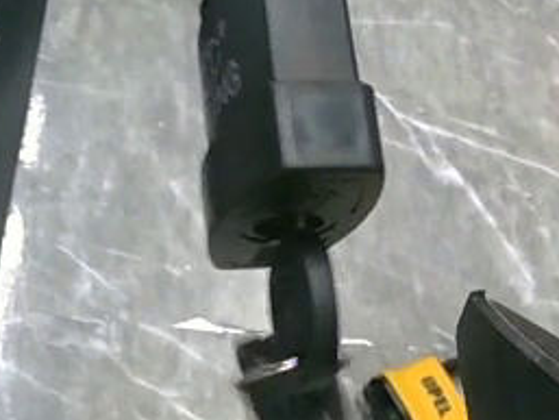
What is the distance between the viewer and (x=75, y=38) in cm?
53.4

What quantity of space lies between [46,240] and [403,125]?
0.758ft

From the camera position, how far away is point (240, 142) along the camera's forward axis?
15.1cm

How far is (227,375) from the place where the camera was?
468mm

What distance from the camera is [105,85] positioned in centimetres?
52.5

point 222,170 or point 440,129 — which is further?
point 440,129

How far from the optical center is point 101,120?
1.690 feet

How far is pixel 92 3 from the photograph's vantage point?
0.546 metres

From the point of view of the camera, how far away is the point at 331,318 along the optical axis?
0.148 m

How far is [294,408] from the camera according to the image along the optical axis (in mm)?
160

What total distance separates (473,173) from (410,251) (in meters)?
0.070

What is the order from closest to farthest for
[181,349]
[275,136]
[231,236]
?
[275,136]
[231,236]
[181,349]

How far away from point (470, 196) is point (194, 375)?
0.667ft

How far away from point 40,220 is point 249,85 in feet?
1.180

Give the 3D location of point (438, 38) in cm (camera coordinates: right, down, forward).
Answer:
(10.5, -11.5, 57.6)

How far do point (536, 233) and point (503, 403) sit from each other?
16.66 inches

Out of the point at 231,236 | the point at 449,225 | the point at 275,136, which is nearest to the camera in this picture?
the point at 275,136

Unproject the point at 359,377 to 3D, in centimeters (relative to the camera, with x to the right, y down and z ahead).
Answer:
(4.5, 9.3, 47.9)

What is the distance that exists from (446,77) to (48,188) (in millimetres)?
264

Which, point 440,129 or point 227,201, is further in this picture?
point 440,129

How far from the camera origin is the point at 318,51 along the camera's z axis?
15.1 centimetres

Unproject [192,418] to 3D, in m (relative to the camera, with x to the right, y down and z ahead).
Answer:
(-0.047, 0.112, 0.456)

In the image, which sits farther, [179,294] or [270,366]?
[179,294]
